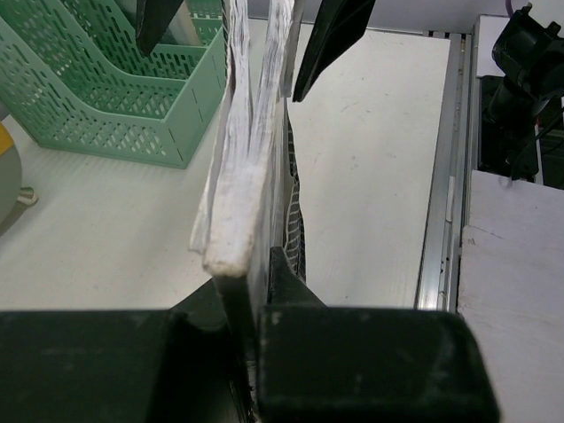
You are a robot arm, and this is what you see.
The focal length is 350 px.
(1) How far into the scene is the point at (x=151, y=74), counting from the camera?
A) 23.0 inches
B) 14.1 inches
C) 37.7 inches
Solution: A
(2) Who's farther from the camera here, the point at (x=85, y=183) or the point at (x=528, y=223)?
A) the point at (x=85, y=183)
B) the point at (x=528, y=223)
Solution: A
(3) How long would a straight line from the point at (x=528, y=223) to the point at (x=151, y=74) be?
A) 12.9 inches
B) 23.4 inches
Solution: B
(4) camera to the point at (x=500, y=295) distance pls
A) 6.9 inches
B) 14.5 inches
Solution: B
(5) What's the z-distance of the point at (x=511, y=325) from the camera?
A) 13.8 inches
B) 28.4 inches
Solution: A
